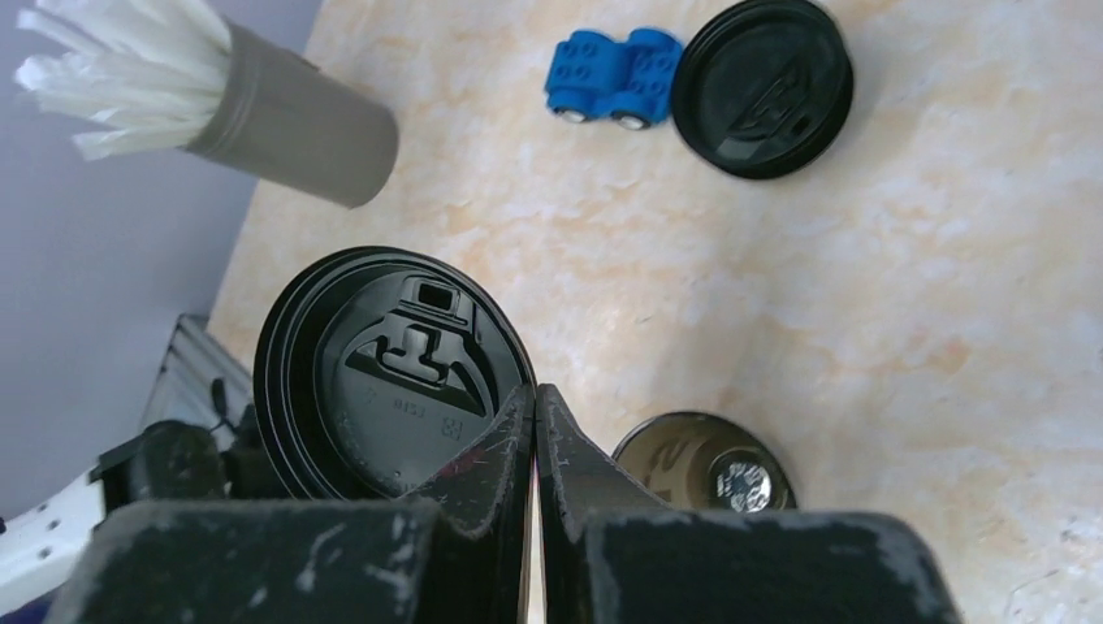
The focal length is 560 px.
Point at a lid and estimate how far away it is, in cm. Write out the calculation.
Pixel: (764, 78)
Edge pixels: (671, 89), (852, 89)
Span in pixels = 852 - 671 = 181 px
Real span ≈ 9.5 cm
Distance = focal length * real span / span in pixels = 560 * 9.5 / 181 = 29.4 cm
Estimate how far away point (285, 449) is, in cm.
17.6
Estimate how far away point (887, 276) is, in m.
0.298
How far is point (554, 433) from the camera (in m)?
0.106
